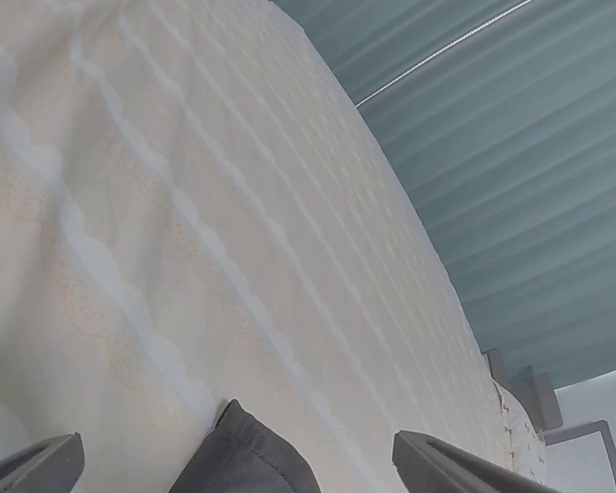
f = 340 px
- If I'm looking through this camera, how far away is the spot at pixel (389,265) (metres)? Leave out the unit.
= 0.549
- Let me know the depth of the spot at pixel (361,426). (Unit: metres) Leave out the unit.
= 0.272
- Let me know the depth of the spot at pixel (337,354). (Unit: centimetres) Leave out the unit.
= 28.6
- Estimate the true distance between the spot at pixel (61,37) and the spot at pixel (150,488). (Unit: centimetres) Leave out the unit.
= 26.5
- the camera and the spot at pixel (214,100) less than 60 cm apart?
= yes
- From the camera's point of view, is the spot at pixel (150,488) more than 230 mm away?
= no
